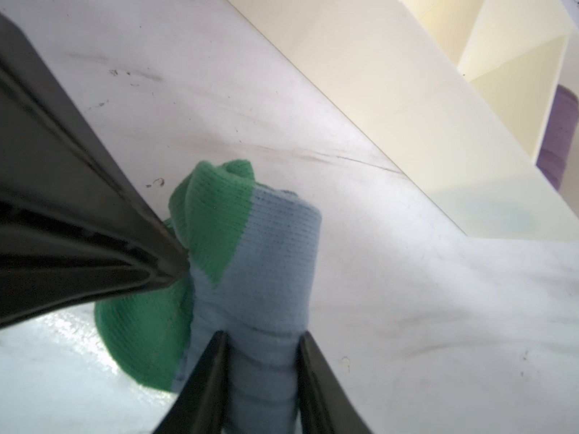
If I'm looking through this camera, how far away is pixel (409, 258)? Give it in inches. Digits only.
8.0

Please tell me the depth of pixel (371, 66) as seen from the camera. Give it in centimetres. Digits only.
14.0

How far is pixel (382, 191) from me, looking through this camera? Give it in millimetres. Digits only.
195

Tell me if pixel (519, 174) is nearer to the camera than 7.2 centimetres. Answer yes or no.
No

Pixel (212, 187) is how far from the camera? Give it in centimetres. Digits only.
8.1

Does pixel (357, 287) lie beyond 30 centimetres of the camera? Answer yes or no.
No

